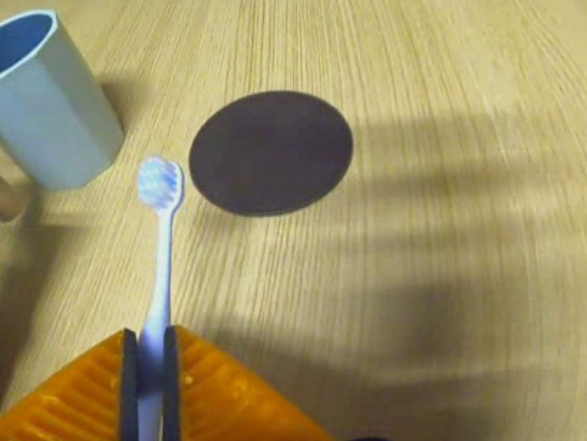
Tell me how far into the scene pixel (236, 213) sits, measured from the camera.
253 millimeters
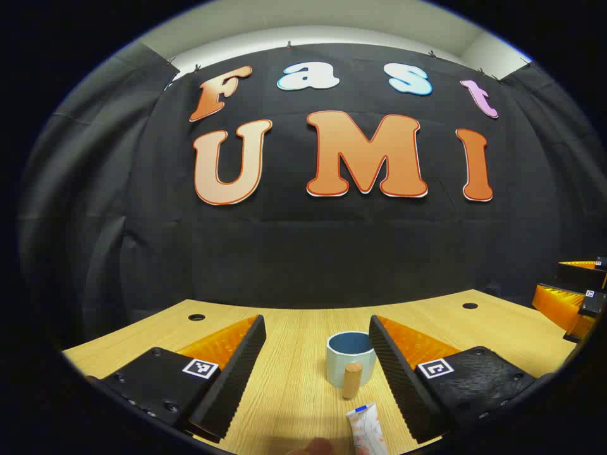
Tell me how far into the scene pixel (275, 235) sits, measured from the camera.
647 millimeters
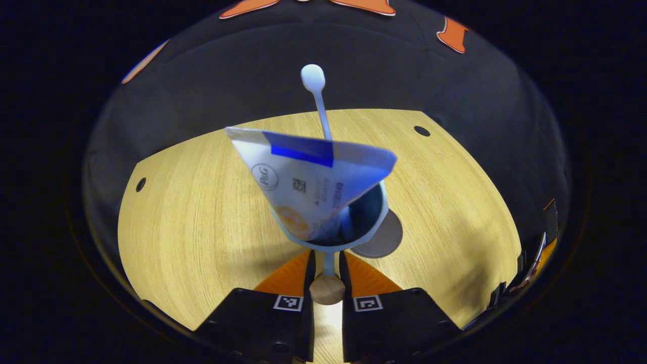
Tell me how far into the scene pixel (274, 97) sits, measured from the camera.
316 millimeters
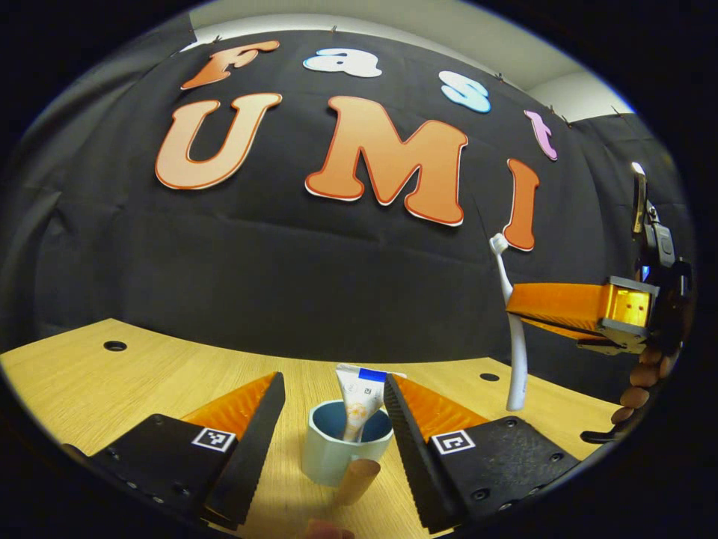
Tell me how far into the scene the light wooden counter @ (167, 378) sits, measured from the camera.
291 millimeters
